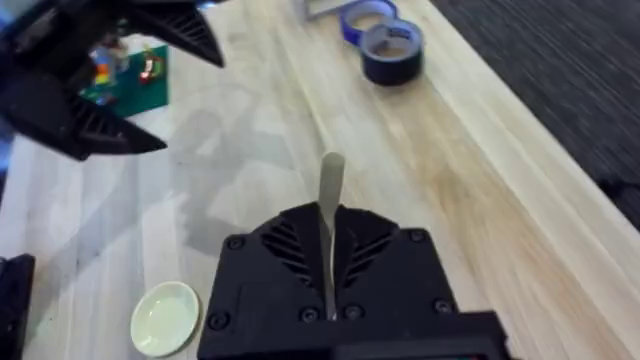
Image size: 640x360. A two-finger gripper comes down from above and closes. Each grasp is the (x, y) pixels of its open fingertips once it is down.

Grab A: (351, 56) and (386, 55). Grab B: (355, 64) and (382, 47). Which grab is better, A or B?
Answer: A

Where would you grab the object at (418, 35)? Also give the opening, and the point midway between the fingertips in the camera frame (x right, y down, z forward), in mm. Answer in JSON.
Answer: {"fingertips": [[352, 57], [387, 53]], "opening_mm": 54, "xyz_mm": [71, -185, 566]}

